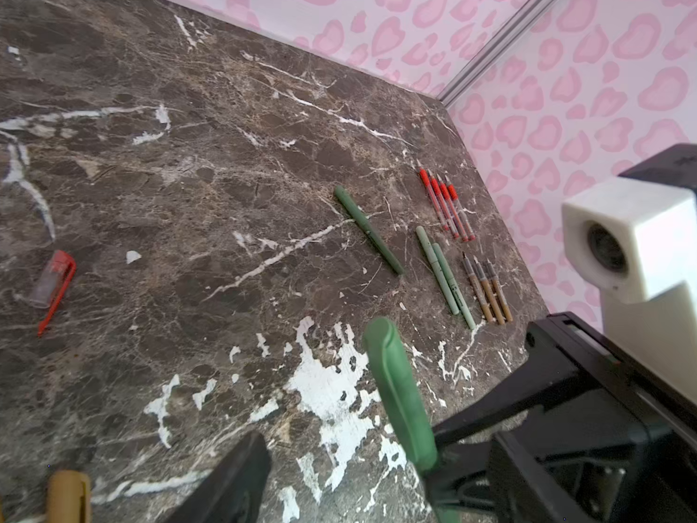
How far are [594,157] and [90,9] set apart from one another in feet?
2.75

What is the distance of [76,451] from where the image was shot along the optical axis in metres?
0.20

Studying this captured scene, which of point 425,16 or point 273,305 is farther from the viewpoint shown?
point 425,16

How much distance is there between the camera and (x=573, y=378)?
131 millimetres

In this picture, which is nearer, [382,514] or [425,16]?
[382,514]

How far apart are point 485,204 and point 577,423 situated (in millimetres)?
665

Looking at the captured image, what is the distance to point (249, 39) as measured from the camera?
0.44 metres

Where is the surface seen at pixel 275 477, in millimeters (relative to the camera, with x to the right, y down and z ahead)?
(-55, 155, 247)

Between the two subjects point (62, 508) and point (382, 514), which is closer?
point (62, 508)

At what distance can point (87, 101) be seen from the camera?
284 mm

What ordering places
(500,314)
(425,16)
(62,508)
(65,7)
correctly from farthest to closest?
(425,16) > (500,314) > (65,7) > (62,508)

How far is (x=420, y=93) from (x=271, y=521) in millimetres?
771

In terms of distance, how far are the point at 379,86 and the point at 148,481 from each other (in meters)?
0.64

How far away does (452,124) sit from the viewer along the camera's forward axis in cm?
78.6

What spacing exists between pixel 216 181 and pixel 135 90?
10.2cm

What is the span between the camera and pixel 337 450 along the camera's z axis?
0.28 meters

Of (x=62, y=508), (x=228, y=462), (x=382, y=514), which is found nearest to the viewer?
(x=228, y=462)

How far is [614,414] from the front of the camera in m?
0.11

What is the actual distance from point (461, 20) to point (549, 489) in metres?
0.79

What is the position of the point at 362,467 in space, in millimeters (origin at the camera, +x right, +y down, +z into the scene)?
(14, 177, 289)

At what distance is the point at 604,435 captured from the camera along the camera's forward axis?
0.11 metres

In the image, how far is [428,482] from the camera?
0.13 metres

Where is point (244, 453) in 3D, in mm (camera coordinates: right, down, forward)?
(-26, 46, 83)
